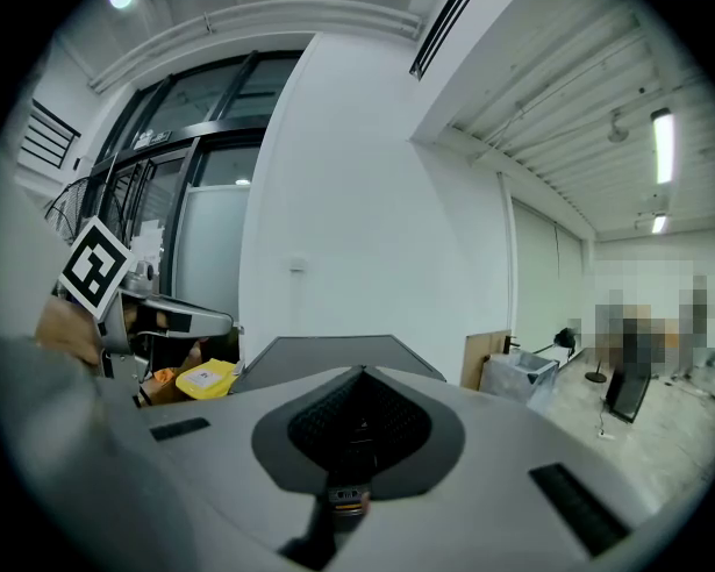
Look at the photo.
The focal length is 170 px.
(1) Ranking the surface at <460, 159> and the surface at <271, 286> by distance from the camera, which comes out farther?
Solution: It would be the surface at <460, 159>.
(2) Ranking the surface at <299, 281> and the surface at <490, 152> by distance from the camera, which comes out farther?
Solution: It would be the surface at <490, 152>.
(3) Ranking the surface at <279, 248> and the surface at <428, 159> by distance from the camera, which comes out farther?
Solution: It would be the surface at <428, 159>.
(4) Could you work out the distance between the surface at <490, 152> and the surface at <271, 286>? Roughly is fine.
Solution: It comes to 241 cm.
(5) From where this photo was taken, how far away is the surface at <507, 359>? Roughly is fine.
Solution: 120 cm from the camera.
(6) Could you work out the distance between the surface at <299, 281> and the surface at <507, 359>? Roughly is fine.
Solution: About 183 cm.
(7) how far the surface at <279, 248> from the surface at <428, 159>
Roughly is fine.
Solution: roughly 144 cm
